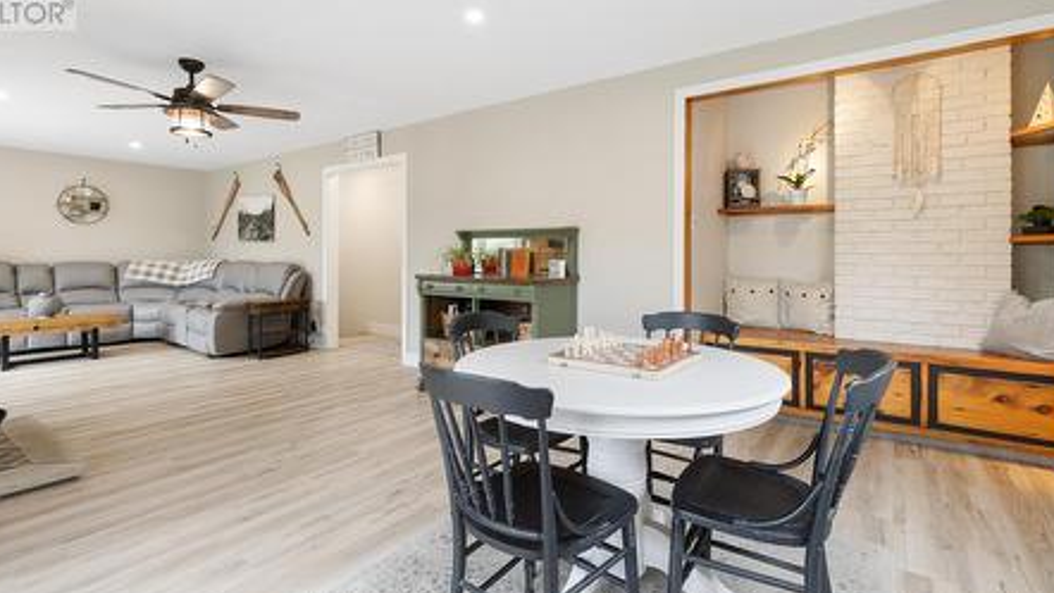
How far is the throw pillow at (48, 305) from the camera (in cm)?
532.8
